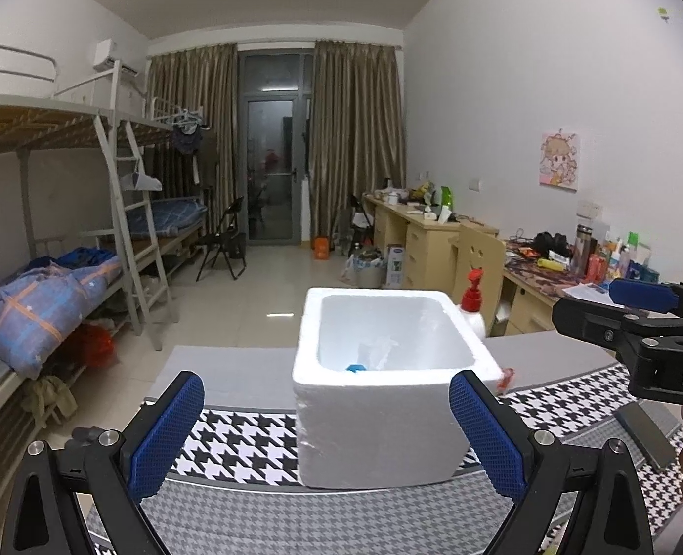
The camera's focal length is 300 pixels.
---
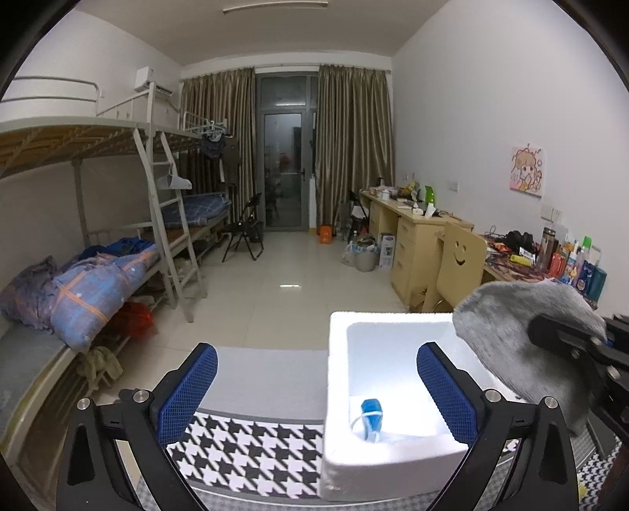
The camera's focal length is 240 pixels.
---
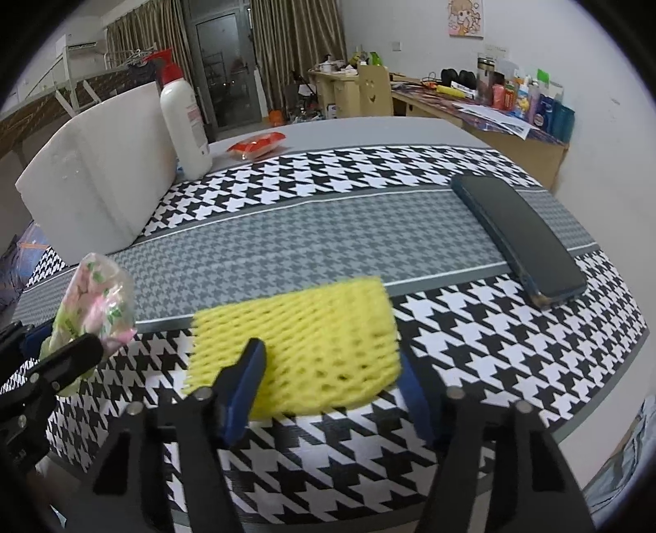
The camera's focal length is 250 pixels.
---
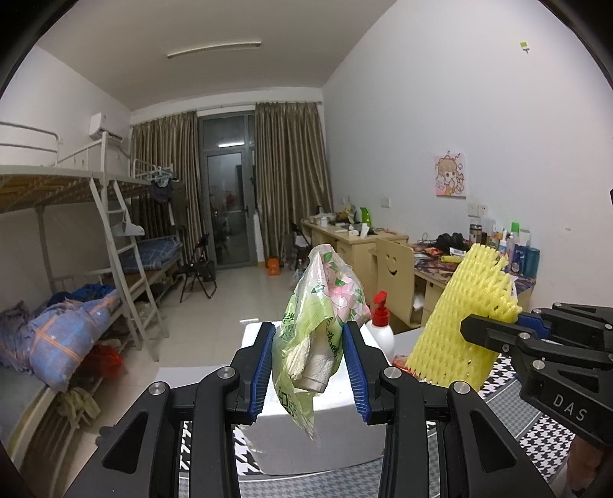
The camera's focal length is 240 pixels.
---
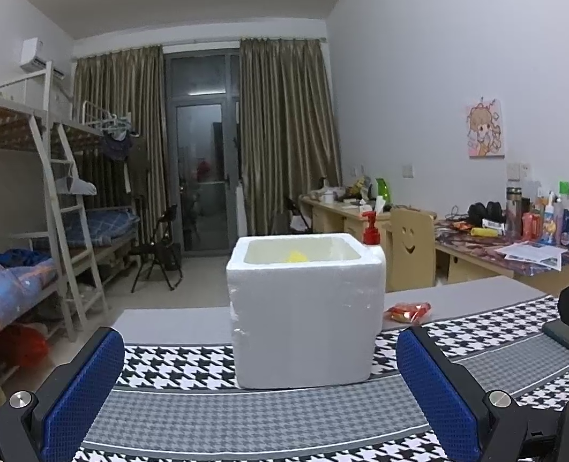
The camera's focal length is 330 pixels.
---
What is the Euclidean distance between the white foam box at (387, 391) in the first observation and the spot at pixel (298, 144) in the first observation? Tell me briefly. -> Looks like 383cm.
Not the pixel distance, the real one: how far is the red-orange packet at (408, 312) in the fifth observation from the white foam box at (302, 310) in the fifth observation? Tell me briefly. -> It's about 27cm.
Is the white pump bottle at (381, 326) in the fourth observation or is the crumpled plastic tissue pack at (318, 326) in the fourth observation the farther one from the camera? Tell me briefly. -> The white pump bottle is the farther one.
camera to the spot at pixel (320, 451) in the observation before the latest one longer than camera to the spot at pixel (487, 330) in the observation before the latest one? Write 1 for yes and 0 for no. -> 1
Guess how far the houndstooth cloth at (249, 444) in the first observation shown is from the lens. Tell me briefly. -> It's about 32cm away.
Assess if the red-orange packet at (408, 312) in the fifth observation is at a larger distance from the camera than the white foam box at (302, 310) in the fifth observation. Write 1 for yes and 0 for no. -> 1
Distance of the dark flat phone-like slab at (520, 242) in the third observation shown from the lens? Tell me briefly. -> Its depth is about 15cm.
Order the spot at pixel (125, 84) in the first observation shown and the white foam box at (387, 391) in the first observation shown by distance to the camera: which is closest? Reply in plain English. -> The white foam box at (387, 391) in the first observation shown.
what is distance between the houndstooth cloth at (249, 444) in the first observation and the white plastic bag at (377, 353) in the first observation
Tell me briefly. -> Straight line: 20cm.
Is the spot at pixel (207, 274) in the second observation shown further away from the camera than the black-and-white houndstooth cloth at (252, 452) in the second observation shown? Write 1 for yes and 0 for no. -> 1
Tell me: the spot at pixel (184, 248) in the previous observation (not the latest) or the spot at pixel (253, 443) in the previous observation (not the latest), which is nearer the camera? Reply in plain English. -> The spot at pixel (253, 443) in the previous observation (not the latest), I think.
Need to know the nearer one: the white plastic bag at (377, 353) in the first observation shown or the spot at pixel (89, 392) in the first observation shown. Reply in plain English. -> Should be the white plastic bag at (377, 353) in the first observation shown.
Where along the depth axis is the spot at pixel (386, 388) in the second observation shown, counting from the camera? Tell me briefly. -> It's roughly 29cm from the lens.
